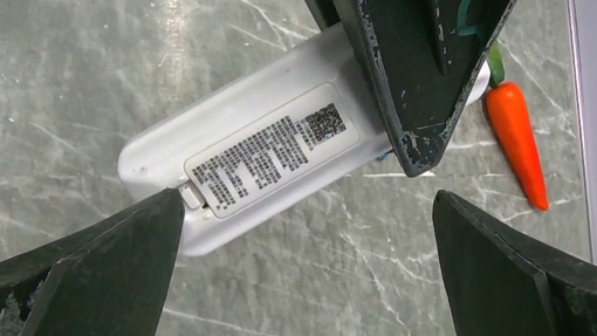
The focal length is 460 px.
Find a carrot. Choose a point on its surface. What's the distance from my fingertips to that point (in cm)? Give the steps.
Where the fingertips would meet: at (304, 202), depth ≈ 14.9 cm
Carrot: at (506, 101), depth ≈ 55.3 cm
Forward = object depth - fingertip depth = 55.3 - 14.9 = 40.4 cm
Right of the fingertips ≈ 22.8 cm
Down from the fingertips ≈ -7.1 cm
Straight-line distance = sqrt(forward^2 + right^2 + down^2) = sqrt(40.4^2 + 22.8^2 + (-7.1)^2) = 46.9 cm
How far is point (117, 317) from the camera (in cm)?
10.4
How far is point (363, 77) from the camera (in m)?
0.147
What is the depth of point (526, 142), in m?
0.563
